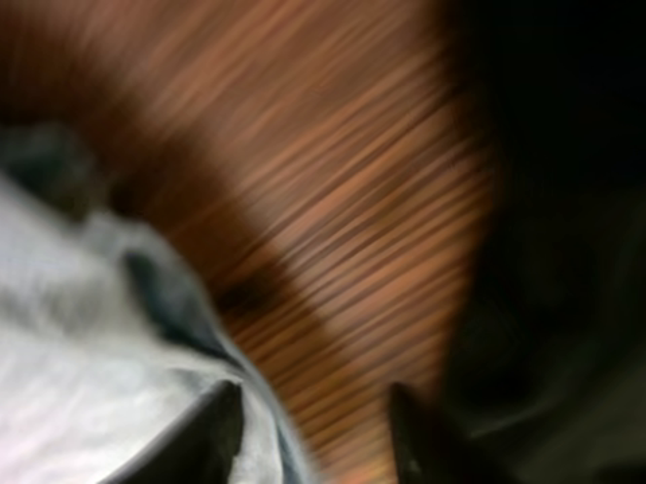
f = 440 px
What distance is the point at (193, 166) from the camera at? 3.6 in.
How far does the camera sit from the point at (390, 293)? 4.8 in.
what depth is the point at (389, 190) at 4.0 in.
Depth of the point at (253, 425) from the viewer? 5.8 in.
